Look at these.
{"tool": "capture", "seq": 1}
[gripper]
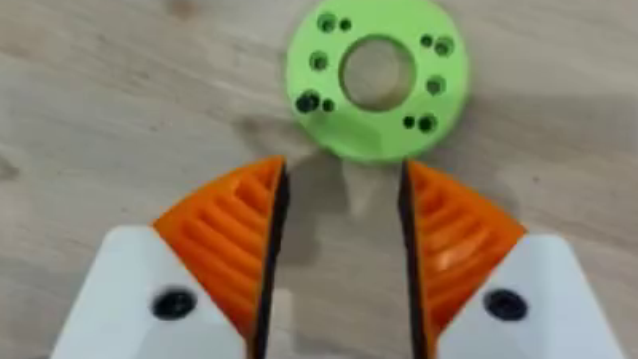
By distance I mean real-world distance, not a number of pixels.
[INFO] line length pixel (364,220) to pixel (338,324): 4.3 cm.
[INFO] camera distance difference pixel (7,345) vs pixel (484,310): 11.8 cm.
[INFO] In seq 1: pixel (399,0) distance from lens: 21.0 cm.
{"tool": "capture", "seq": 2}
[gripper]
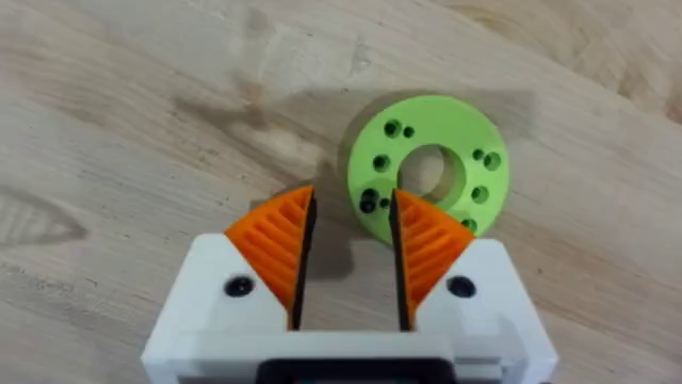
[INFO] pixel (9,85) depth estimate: 19.1 cm.
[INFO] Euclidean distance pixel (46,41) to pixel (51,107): 3.2 cm.
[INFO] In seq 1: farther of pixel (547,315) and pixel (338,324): Pixel (338,324).
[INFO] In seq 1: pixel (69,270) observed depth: 23.1 cm.
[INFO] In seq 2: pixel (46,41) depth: 19.2 cm.
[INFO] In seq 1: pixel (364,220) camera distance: 23.1 cm.
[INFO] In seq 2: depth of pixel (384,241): 21.2 cm.
